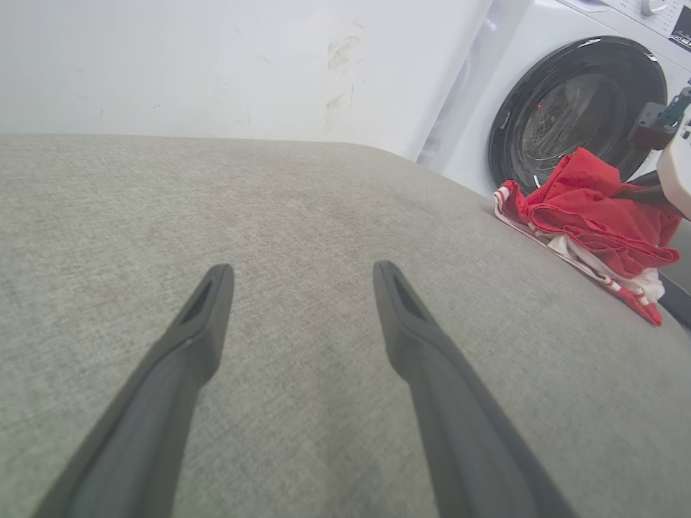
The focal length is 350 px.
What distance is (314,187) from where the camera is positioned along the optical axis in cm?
26.6

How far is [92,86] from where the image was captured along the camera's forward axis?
38.7 cm

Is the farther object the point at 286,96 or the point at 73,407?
the point at 286,96

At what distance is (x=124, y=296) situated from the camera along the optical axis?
129 mm

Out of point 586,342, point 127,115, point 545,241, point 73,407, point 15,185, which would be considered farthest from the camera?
point 127,115

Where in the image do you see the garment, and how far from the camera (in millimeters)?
[587, 219], 364 millimeters

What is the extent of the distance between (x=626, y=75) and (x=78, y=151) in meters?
1.093

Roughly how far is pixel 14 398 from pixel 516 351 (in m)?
0.210

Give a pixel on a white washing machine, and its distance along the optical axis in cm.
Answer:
[581, 101], 91.1 cm

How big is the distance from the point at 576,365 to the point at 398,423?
13.4cm

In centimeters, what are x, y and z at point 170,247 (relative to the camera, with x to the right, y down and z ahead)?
(-8.1, -0.6, 15.9)

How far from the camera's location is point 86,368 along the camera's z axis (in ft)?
0.340

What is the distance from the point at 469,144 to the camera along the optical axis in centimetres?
109.2

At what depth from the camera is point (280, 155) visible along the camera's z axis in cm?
30.1

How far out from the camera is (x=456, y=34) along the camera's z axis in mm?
874

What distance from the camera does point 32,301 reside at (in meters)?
0.113

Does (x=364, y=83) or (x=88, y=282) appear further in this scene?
(x=364, y=83)

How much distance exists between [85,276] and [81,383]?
0.156 feet

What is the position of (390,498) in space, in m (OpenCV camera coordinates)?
(0.014, 0.074, 0.111)
